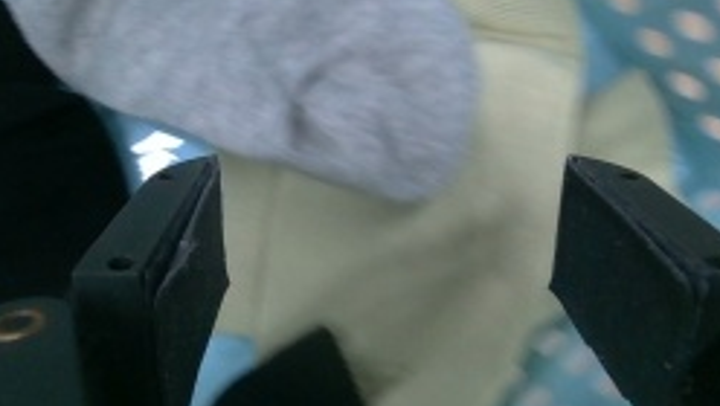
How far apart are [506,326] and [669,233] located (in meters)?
0.087

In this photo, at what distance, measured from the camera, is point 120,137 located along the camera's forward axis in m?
0.172

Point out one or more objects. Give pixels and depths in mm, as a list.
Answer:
- pale yellow ribbed sock (442, 250): 170 mm
- grey ankle sock (225, 4): 164 mm

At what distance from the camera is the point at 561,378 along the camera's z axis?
152mm

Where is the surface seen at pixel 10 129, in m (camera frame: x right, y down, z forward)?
(-0.087, -0.018, 0.151)

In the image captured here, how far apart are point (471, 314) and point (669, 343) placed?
0.093 m

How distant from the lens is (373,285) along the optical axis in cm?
17.4

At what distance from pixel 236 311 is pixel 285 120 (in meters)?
0.056

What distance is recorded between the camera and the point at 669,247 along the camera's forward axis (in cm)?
7.6

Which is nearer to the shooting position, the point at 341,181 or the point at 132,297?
the point at 132,297

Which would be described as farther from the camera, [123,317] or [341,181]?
[341,181]

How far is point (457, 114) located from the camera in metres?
0.162

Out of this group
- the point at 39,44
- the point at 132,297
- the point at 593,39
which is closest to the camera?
the point at 132,297

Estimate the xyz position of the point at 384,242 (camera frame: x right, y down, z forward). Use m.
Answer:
(0.006, 0.010, 0.173)

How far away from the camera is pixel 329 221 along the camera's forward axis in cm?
17.3

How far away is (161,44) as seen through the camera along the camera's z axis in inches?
6.42

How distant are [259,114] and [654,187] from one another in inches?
3.85

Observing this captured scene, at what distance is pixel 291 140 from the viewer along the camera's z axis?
0.519 feet
